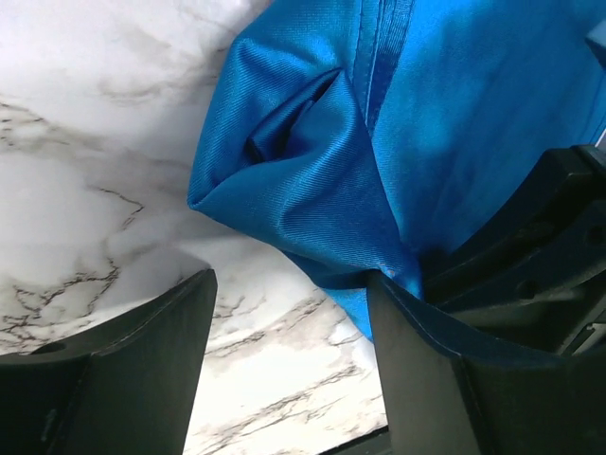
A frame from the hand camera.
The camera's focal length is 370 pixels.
Which direction, left or right, aligns the end effector with the bright blue soft cloth napkin @ (337, 141)?
Answer:
Right
Would the hand remain short of the bright blue soft cloth napkin @ (337, 141) following a 2.8 centimeters forward move along its axis?
Answer:
No
